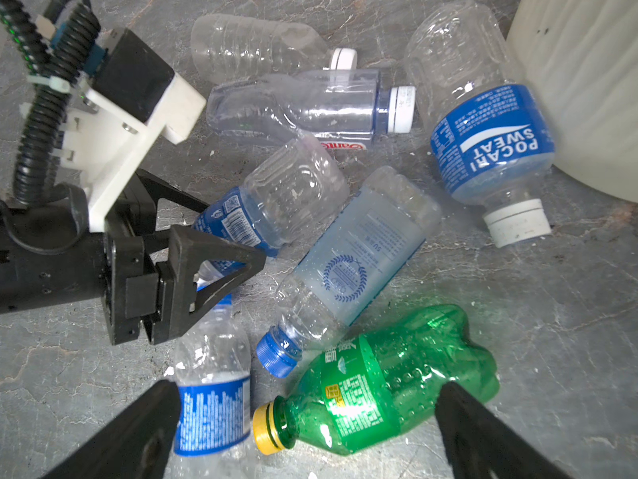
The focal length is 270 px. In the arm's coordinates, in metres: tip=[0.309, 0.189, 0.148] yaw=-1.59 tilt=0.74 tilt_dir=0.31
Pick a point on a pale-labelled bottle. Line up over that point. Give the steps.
Pale-labelled bottle: pixel (365, 248)
Going straight down, the gripper lands at: (343, 352)
Gap right in the picture: about 0.018 m
Gap up in the picture: about 0.062 m
Picture right, in the arm's axes = (cos(yaw), sin(yaw)) = (cos(-1.59), sin(-1.59)) = (-0.019, -1.000)
Picture up, in the arm's axes = (-sin(yaw), cos(yaw)) = (1.000, -0.019)
Move = gap right * picture right + gap up * picture up = 0.018 * (-0.019, -1.000) + 0.062 * (1.000, -0.019) = (0.062, -0.019) m
Target = tip + move = (0.309, 0.189) + (0.062, -0.019) = (0.371, 0.170) m
Distance to move = sqrt(0.062^2 + (-0.019)^2) = 0.065 m
Lined up already (within 0.02 m)? 0.065 >= 0.02, so no
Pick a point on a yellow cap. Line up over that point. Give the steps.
Yellow cap: pixel (265, 429)
Going straight down, the gripper lands at: (343, 352)
Gap right in the picture: about -0.057 m
Gap up in the picture: about -0.050 m
Picture right, in the arm's axes = (cos(yaw), sin(yaw)) = (cos(-1.59), sin(-1.59)) = (-0.019, -1.000)
Picture up, in the arm's axes = (-sin(yaw), cos(yaw)) = (1.000, -0.019)
Move = gap right * picture right + gap up * picture up = -0.057 * (-0.019, -1.000) + (-0.050) * (1.000, -0.019) = (-0.049, 0.058) m
Target = tip + move = (0.309, 0.189) + (-0.049, 0.058) = (0.260, 0.247) m
Distance to move = sqrt((-0.049)^2 + 0.058^2) = 0.076 m
Lined up already (within 0.02 m)? 0.076 >= 0.02, so no
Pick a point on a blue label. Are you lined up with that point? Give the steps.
Blue label: pixel (240, 223)
Going straight down, the gripper lands at: (343, 352)
Gap right in the picture: about -0.075 m
Gap up in the picture: about 0.087 m
Picture right, in the arm's axes = (cos(yaw), sin(yaw)) = (cos(-1.59), sin(-1.59)) = (-0.019, -1.000)
Picture up, in the arm's axes = (-sin(yaw), cos(yaw)) = (1.000, -0.019)
Move = gap right * picture right + gap up * picture up = -0.075 * (-0.019, -1.000) + 0.087 * (1.000, -0.019) = (0.088, 0.073) m
Target = tip + move = (0.309, 0.189) + (0.088, 0.073) = (0.397, 0.262) m
Distance to move = sqrt(0.088^2 + 0.073^2) = 0.114 m
Lined up (within 0.02 m)? 0.114 >= 0.02, so no
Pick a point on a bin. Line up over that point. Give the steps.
Bin: pixel (625, 104)
Going straight down, the gripper lands at: (343, 352)
Gap right in the picture: about 0.155 m
Gap up in the picture: about 0.122 m
Picture right, in the arm's axes = (cos(yaw), sin(yaw)) = (cos(-1.59), sin(-1.59)) = (-0.019, -1.000)
Picture up, in the arm's axes = (-sin(yaw), cos(yaw)) = (1.000, -0.019)
Move = gap right * picture right + gap up * picture up = 0.155 * (-0.019, -1.000) + 0.122 * (1.000, -0.019) = (0.119, -0.157) m
Target = tip + move = (0.309, 0.189) + (0.119, -0.157) = (0.428, 0.032) m
Distance to move = sqrt(0.119^2 + (-0.157)^2) = 0.197 m
Lined up already (within 0.02 m)? 0.197 >= 0.02, so no
